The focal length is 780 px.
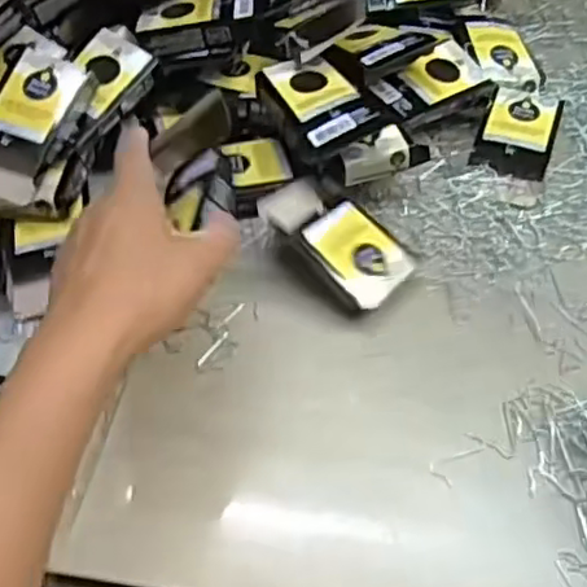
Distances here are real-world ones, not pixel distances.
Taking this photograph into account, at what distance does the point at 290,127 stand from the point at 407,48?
10.6 cm

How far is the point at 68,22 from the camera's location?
0.626 metres

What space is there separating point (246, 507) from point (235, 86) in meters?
0.308

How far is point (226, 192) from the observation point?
44.5 cm

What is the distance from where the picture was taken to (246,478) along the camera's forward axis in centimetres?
44.0

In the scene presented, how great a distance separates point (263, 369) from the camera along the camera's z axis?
0.481m

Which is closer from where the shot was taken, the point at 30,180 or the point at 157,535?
the point at 157,535

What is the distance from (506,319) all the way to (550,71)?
0.253 m

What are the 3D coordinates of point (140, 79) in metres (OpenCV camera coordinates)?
(-0.106, -0.148, 0.539)

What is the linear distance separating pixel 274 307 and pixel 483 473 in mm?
165

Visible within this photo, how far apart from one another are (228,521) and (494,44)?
0.413m

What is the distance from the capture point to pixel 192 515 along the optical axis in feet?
1.407

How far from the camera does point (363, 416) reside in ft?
1.508

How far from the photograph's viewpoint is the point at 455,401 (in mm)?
460

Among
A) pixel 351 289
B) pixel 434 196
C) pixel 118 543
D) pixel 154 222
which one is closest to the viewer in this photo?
pixel 154 222

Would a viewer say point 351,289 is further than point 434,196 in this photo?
No

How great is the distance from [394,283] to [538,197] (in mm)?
133

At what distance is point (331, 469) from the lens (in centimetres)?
44.1

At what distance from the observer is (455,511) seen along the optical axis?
42.0 centimetres

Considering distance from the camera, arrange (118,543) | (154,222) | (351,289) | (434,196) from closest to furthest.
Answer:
1. (154,222)
2. (118,543)
3. (351,289)
4. (434,196)

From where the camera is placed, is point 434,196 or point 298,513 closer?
point 298,513

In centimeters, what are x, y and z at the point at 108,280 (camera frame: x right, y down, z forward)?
(-8.3, -0.6, 35.2)

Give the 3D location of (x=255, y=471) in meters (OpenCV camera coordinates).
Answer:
(-0.021, 0.099, 0.443)
